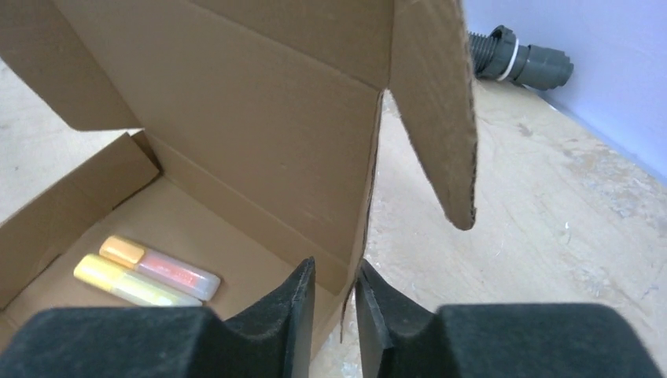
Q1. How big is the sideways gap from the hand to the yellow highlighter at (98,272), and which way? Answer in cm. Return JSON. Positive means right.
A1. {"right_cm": -21.0}

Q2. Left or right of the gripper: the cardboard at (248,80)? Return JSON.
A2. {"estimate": "left"}

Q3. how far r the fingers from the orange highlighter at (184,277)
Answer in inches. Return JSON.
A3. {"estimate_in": 8.3}

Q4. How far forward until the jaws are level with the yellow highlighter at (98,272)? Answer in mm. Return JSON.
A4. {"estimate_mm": 72}

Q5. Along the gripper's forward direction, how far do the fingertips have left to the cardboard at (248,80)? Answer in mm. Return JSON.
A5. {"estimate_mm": 68}

